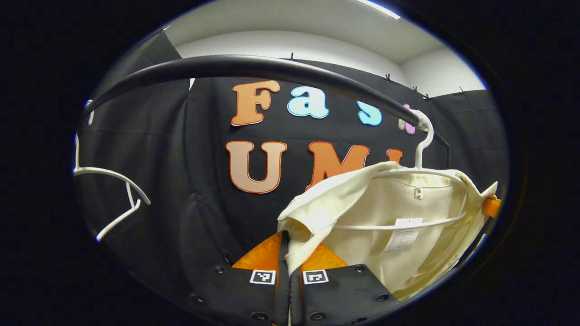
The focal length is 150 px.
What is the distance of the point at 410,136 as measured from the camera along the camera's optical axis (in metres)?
0.812

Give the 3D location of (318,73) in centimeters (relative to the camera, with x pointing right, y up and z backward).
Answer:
(2.1, 7.4, -8.2)

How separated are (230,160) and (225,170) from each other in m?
0.084

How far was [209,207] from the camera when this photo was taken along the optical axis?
811 mm

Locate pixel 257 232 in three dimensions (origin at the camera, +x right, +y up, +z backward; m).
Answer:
(-0.210, -0.506, -0.844)

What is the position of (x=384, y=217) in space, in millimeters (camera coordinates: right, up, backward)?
(135, -84, -162)

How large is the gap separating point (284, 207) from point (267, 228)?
214 millimetres

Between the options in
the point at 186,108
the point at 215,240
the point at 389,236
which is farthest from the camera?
the point at 215,240

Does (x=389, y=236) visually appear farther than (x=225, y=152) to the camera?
No

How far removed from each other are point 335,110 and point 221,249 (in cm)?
134.1

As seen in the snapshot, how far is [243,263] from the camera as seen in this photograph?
0.232 ft

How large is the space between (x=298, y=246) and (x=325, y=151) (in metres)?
0.732

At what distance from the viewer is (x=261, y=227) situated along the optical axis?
83.9cm

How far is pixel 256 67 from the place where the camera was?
72mm

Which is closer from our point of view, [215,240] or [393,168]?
[393,168]

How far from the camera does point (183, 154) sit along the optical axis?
69.8cm

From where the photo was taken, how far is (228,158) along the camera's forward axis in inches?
31.59

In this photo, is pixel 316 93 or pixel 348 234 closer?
pixel 348 234

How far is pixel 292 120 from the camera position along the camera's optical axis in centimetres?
78.3

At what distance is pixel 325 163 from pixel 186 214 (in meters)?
0.885

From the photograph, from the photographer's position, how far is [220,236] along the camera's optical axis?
2.731 feet

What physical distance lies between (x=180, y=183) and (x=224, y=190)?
0.957 ft

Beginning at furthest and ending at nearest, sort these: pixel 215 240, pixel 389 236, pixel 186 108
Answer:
1. pixel 215 240
2. pixel 186 108
3. pixel 389 236
